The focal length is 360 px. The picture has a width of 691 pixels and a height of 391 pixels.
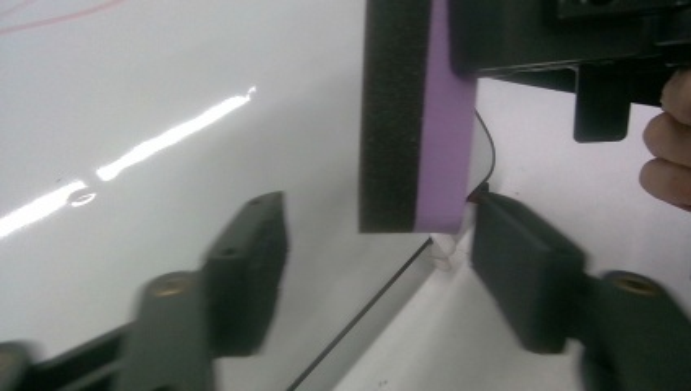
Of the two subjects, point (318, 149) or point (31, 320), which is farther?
point (318, 149)

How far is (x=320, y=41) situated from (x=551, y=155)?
24.9cm

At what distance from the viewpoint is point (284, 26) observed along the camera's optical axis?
211mm

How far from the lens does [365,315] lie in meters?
0.226

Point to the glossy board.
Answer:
(162, 106)

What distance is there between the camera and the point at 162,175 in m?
0.161

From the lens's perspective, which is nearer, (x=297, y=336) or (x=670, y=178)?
(x=670, y=178)

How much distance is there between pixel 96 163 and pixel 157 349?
0.129 metres

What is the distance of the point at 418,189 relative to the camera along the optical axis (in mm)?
95

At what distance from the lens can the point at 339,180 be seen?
208mm

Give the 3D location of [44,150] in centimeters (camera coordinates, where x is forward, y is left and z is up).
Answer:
(14.1, 12.1, 1.8)

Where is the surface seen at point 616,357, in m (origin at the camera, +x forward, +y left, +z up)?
(0.053, -0.041, -0.024)

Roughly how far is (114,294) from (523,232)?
0.152 m

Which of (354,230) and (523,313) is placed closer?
(523,313)

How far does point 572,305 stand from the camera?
0.238 ft

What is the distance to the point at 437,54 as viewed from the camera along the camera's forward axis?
89mm

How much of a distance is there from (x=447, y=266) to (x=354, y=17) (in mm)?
182

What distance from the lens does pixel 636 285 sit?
6.8cm
